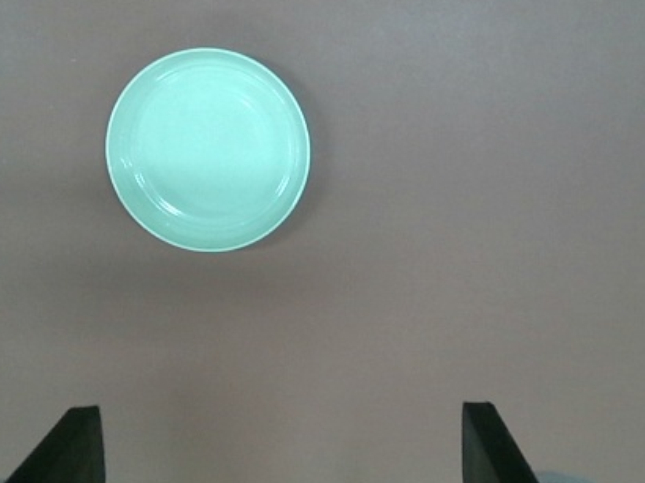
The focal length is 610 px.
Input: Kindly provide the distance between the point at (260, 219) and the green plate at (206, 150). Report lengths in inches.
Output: approximately 3 inches
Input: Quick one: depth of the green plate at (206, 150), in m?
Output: approximately 0.61 metres
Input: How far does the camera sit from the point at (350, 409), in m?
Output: approximately 0.68 metres
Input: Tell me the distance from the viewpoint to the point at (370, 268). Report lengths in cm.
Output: approximately 64 centimetres
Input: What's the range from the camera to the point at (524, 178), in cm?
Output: approximately 61 centimetres
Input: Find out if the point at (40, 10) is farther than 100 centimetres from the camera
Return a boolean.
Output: false
